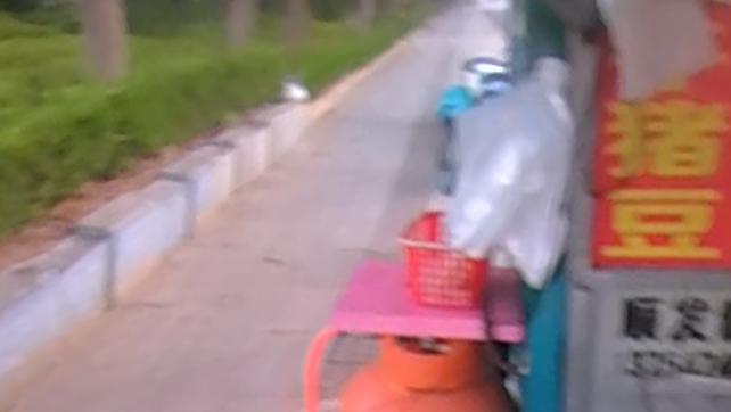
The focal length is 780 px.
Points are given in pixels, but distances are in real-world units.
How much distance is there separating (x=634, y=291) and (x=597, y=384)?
146mm

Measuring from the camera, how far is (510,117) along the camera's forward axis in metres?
1.051

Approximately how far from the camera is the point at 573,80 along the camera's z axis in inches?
38.44

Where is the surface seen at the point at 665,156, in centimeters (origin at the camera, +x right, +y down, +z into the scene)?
(38.6, -6.4, 99.9)

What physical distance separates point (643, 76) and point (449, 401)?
1.938 feet

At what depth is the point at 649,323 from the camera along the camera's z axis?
1.060 m

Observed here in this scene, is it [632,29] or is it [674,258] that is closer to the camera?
[632,29]

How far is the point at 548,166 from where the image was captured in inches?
40.71

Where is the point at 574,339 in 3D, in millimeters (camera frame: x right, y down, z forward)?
(291, 186, 1080)

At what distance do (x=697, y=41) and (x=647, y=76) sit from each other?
2.80 inches

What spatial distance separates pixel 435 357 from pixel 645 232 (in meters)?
0.406

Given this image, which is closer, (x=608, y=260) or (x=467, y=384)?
(x=608, y=260)

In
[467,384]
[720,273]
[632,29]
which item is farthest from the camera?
[467,384]

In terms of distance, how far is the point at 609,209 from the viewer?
1.015 meters

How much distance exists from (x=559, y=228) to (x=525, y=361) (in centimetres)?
23.7

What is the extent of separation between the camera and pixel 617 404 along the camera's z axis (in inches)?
42.37

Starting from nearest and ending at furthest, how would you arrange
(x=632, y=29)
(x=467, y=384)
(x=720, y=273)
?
(x=632, y=29), (x=720, y=273), (x=467, y=384)

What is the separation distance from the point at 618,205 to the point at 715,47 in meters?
0.226

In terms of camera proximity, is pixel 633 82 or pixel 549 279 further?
pixel 549 279

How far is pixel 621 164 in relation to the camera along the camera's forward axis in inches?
39.42

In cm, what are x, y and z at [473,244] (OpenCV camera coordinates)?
(15.8, 5.6, 113.9)

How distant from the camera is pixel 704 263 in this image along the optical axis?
102.8 cm

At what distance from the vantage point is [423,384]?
1255 millimetres
